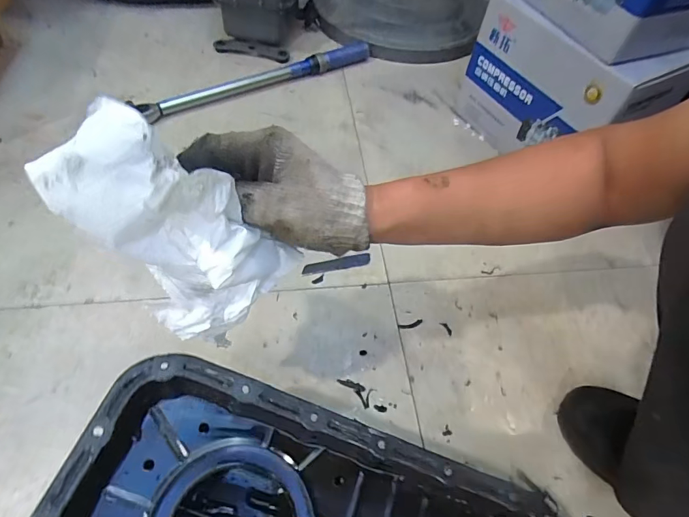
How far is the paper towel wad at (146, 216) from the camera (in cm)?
29.0
